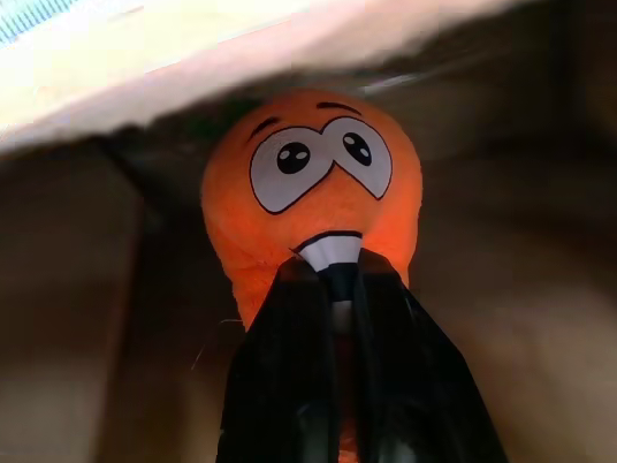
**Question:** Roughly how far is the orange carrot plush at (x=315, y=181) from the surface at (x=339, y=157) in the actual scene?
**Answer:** 0.3 in

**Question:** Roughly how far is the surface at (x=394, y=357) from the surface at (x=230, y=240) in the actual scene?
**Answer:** 2.1 in

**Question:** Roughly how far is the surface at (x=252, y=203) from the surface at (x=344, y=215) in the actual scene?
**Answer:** 0.8 in

